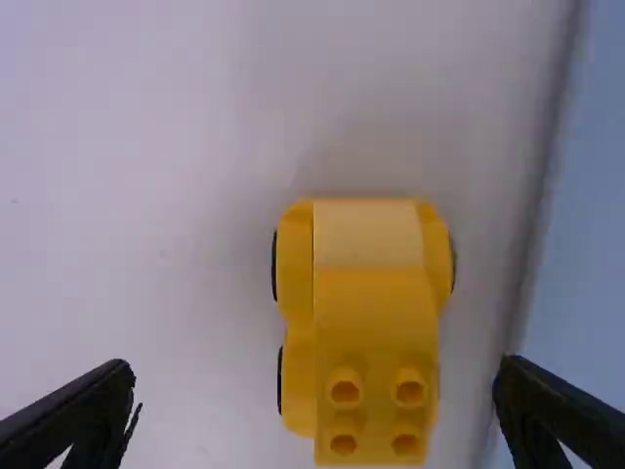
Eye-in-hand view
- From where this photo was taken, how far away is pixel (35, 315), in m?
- Around 0.156 m.
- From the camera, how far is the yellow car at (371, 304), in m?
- 0.095 m or so.
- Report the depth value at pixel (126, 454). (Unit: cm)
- Depth: 17.6 cm.
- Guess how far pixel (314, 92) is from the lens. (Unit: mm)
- Pixel (314, 92) sits about 132 mm away.
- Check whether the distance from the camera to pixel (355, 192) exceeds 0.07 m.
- yes
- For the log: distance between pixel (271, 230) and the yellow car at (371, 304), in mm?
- roughly 62 mm
